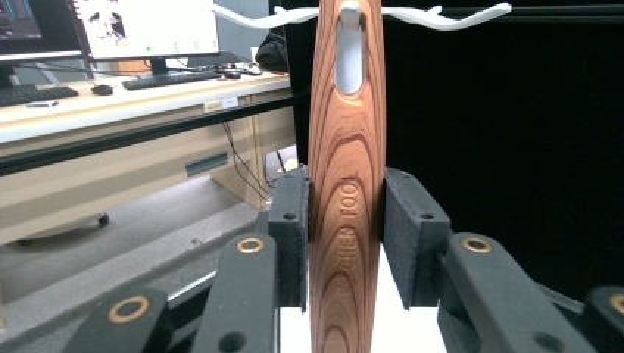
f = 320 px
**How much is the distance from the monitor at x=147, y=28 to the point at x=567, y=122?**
I get 1.653 m.

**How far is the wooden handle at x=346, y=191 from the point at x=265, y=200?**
Around 1.718 m.

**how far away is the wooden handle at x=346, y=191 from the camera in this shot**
The wooden handle at x=346, y=191 sits about 0.097 m away.

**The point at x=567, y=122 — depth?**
It's about 0.848 m away.

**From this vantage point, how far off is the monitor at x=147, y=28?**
It's about 1.459 m away.

